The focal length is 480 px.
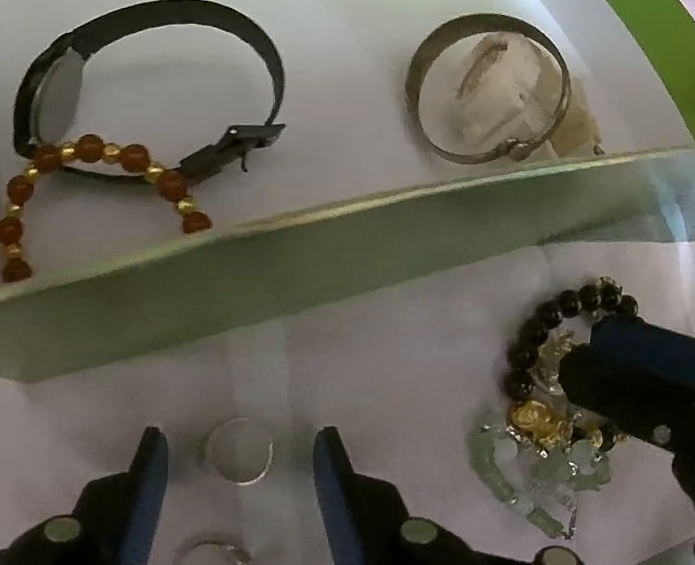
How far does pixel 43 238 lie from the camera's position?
119mm

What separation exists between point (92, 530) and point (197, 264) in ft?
0.166

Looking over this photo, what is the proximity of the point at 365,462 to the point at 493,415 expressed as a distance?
45 mm

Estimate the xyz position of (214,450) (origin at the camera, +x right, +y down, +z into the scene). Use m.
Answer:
(-0.034, 0.044, 0.119)

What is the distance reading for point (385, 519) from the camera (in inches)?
3.30

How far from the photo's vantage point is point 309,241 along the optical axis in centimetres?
7.5

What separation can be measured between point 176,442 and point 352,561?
62mm

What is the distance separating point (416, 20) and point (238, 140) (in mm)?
117

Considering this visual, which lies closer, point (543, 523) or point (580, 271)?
point (543, 523)

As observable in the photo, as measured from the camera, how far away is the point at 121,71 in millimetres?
142

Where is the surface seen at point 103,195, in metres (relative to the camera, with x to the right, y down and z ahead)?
(-0.071, -0.027, 0.128)

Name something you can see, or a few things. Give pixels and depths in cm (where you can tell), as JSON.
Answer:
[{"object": "plain ring", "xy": [239, 450]}, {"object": "amber bead bracelet", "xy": [91, 187]}, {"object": "metal bangle", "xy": [485, 85]}, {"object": "black watch", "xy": [153, 77], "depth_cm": 14.5}]

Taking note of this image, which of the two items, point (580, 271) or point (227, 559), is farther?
point (580, 271)

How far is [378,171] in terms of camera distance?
157 mm

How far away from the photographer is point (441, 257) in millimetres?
130

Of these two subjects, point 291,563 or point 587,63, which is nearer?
point 291,563

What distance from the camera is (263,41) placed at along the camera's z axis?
12.5 cm

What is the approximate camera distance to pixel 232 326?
12.4 centimetres
